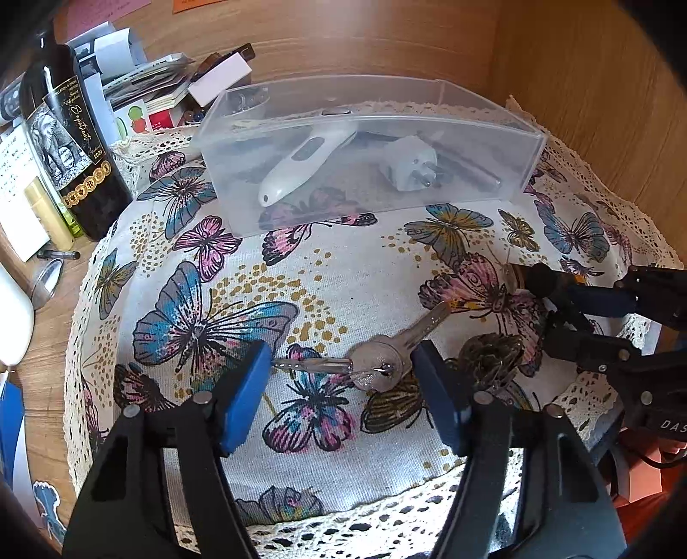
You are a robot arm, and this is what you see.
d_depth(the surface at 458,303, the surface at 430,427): 0.041m.
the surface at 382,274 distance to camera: 0.150m.
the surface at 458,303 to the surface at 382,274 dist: 0.047m.
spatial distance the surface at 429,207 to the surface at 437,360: 0.135m.
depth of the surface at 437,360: 0.094m.
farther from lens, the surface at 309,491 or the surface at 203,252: The surface at 203,252.
